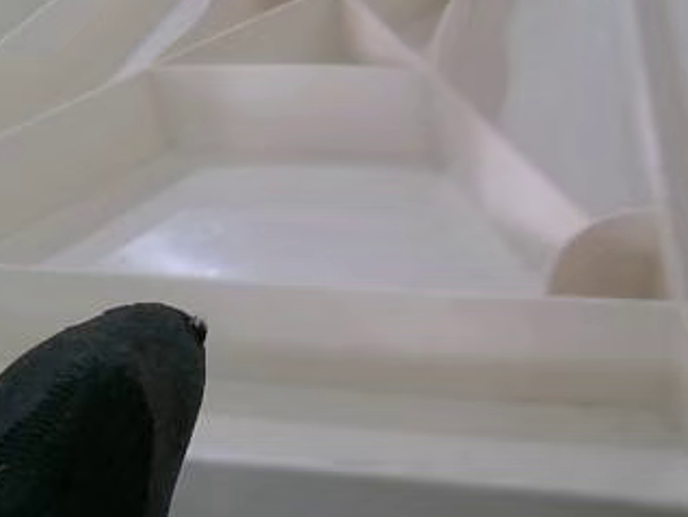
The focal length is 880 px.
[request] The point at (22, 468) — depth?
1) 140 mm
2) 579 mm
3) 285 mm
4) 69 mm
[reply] 4
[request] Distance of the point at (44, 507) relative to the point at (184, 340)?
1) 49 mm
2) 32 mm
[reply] 2
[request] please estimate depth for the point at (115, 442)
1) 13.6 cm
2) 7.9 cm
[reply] 2
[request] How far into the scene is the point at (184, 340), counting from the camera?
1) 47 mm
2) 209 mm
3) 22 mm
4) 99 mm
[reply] 4
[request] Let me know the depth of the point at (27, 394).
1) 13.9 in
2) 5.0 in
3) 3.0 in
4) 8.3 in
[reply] 3
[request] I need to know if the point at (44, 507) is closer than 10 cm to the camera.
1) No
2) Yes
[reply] 2
